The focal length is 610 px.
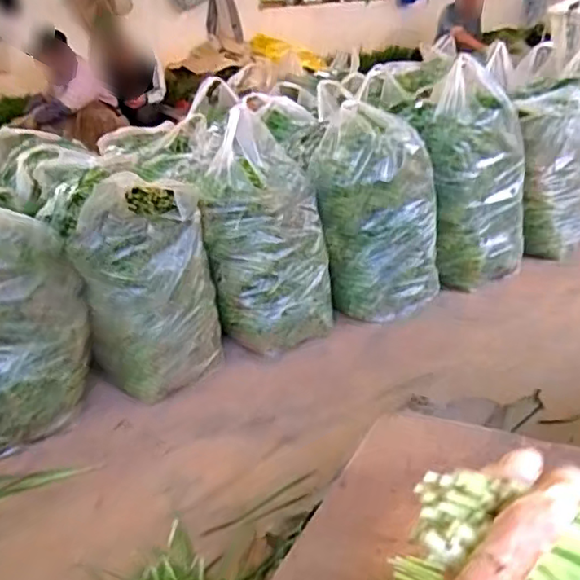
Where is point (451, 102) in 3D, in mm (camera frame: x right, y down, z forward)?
(438, -509, 1661)

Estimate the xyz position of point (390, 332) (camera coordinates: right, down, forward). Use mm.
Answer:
(271, 115, 1651)

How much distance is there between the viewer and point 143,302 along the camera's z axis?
1.345m

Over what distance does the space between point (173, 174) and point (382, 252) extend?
58.3 centimetres

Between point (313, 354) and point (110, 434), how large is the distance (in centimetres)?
52.6

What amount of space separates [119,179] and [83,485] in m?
0.624

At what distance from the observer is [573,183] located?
6.219ft

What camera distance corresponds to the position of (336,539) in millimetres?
551

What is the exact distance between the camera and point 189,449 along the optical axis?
1320mm

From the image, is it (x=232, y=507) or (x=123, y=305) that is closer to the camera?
(x=232, y=507)

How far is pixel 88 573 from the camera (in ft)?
3.297

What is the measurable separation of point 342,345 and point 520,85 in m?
1.273

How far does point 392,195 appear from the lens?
1599mm

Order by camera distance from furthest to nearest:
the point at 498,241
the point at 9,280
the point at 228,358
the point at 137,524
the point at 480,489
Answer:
the point at 498,241 > the point at 228,358 > the point at 9,280 > the point at 137,524 > the point at 480,489

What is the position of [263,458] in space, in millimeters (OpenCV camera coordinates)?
(-55, 349, 1270)

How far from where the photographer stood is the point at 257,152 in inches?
57.85

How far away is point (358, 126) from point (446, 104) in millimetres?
294

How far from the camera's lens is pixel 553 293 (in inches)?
67.44

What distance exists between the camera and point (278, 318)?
154.7 cm

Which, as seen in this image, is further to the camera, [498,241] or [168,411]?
[498,241]

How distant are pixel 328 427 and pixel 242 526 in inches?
12.89

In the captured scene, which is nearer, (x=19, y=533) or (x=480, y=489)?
(x=480, y=489)

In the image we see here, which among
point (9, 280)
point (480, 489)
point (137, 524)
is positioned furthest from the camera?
point (9, 280)
